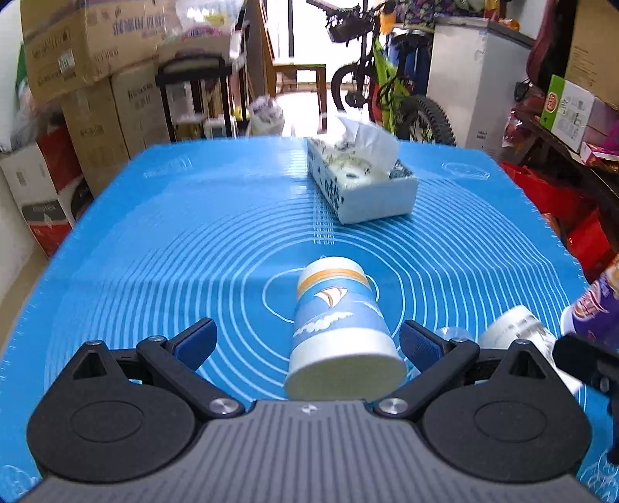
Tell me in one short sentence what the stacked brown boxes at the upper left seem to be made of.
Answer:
They seem to be made of cardboard.
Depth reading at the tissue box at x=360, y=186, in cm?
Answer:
About 27.4 centimeters.
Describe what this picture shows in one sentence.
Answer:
A gripper with two dark fingers faces a paper cup with a sailboat design lying on a blue patterned table covering, with a tissue box behind it and boxes and a bicycle in the cluttered room beyond.
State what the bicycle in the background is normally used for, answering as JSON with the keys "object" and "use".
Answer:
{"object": "bicycle", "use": "riding from place to place by pedalling"}
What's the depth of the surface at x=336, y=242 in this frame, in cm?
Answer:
About 28.6 centimeters.
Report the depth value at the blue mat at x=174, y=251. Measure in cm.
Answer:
About 27.5 centimeters.
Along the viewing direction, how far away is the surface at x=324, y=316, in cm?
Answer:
About 15.4 centimeters.
